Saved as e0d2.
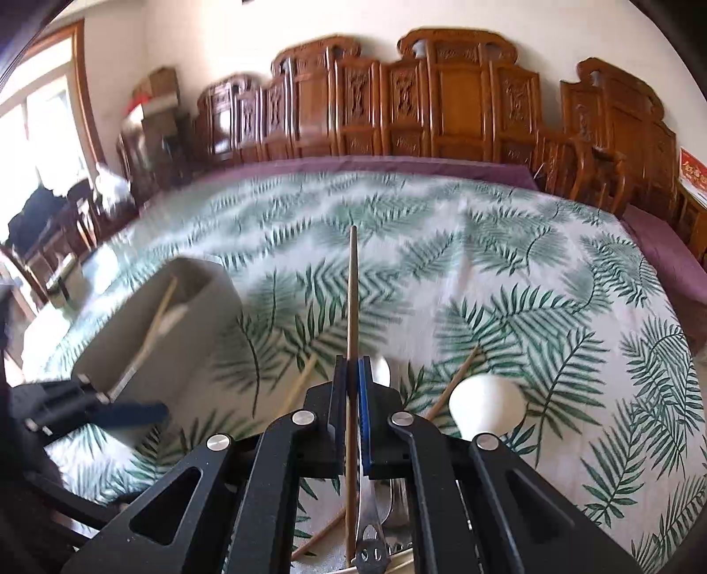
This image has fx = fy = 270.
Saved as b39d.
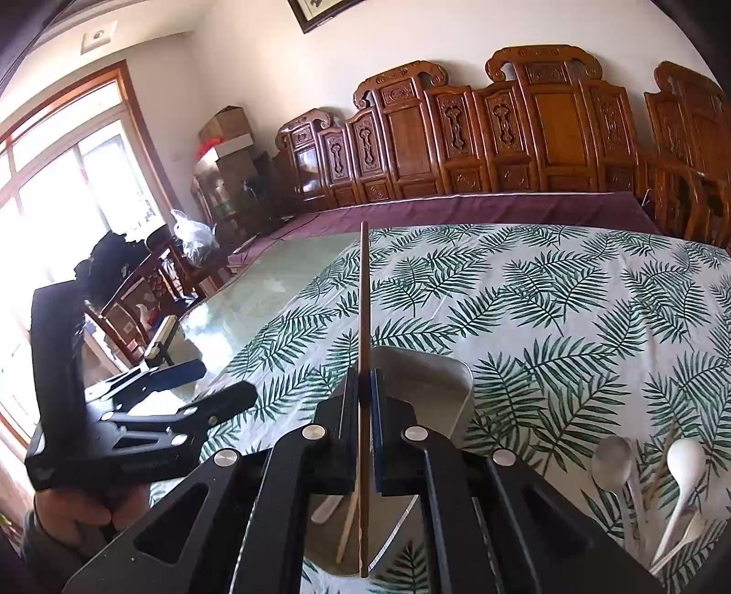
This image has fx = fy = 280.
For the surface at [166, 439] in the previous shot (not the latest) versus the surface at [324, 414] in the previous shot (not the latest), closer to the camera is the surface at [324, 414] in the previous shot (not the latest).
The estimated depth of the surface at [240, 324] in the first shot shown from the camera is 25.7 centimetres.
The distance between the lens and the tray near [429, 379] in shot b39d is 28.1 centimetres.
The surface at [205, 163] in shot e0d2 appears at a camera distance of 153.2 centimetres.
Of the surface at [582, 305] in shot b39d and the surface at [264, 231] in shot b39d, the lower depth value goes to the surface at [582, 305] in shot b39d.
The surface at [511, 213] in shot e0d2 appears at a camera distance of 36.5 centimetres.
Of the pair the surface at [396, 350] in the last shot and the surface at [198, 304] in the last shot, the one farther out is the surface at [198, 304] in the last shot.
